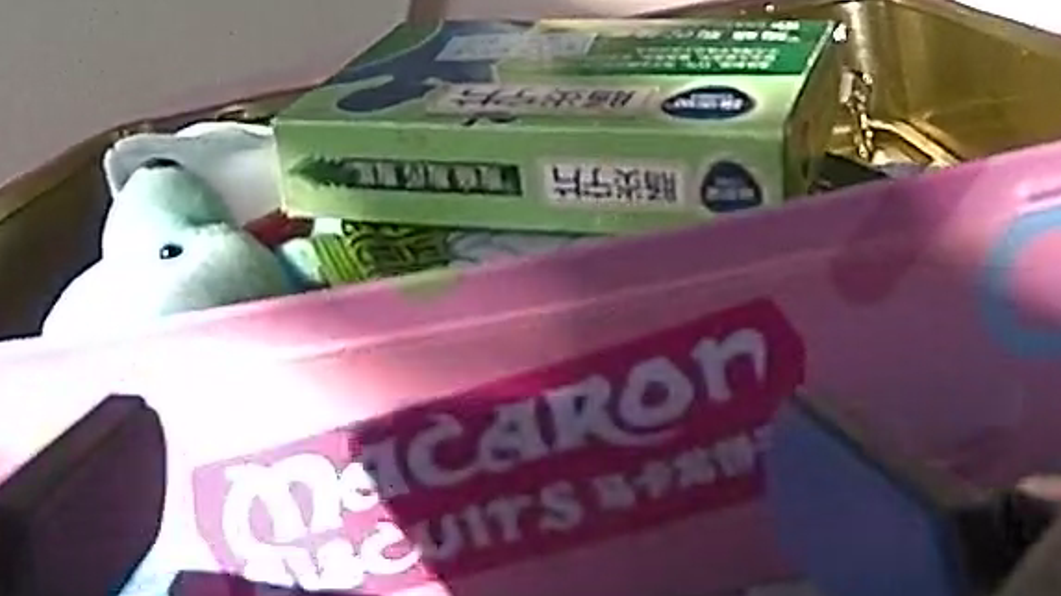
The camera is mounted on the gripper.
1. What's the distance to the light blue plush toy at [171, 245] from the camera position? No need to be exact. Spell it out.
Thirty-three centimetres
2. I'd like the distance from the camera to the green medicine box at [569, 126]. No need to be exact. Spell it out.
Thirty centimetres
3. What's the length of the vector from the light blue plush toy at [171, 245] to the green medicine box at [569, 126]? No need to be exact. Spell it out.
Eleven centimetres
